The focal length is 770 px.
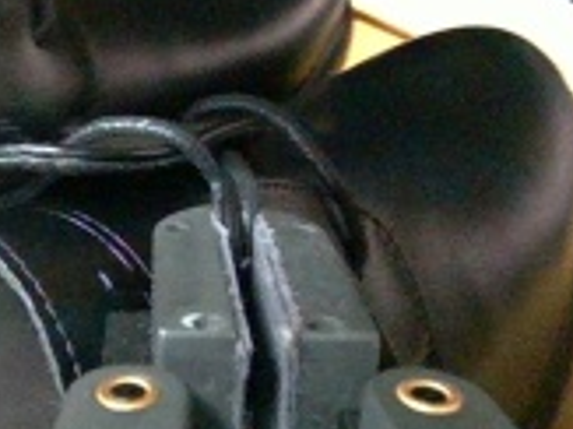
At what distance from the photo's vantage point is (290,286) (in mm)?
86

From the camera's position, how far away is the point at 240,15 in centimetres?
22.8

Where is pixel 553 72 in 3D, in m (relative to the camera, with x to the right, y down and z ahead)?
(0.074, -0.040, 0.231)

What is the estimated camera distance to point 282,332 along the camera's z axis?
79 mm

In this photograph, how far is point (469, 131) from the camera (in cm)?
20.0

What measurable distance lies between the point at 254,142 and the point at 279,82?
0.262ft

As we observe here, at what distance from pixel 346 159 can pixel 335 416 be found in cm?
10.5

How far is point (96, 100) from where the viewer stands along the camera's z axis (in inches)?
7.12

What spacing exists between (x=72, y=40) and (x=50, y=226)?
0.251 ft

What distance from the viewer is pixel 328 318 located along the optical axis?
8.0 cm

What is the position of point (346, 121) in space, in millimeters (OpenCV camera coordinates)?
(14, -23, 193)

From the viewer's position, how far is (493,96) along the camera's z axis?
21.3 centimetres

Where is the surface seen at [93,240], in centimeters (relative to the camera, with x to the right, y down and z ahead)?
(-3.0, 0.4, 11.7)

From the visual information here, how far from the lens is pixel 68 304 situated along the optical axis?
9.7cm

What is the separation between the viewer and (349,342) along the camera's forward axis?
0.077m
